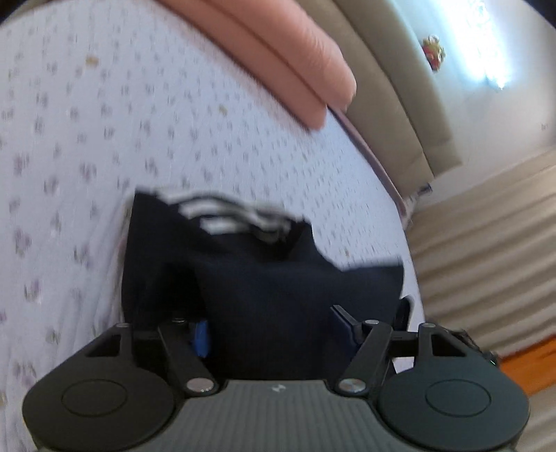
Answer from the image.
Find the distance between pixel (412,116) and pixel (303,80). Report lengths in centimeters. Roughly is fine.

Around 99 centimeters, point to point.

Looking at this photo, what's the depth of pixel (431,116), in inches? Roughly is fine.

Estimated at 47 inches.

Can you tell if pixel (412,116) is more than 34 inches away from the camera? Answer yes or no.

yes

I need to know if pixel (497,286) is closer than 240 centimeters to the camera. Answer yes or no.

yes

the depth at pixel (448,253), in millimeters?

Maybe 1615 millimeters.

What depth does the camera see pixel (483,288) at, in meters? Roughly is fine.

1.30 meters or so.

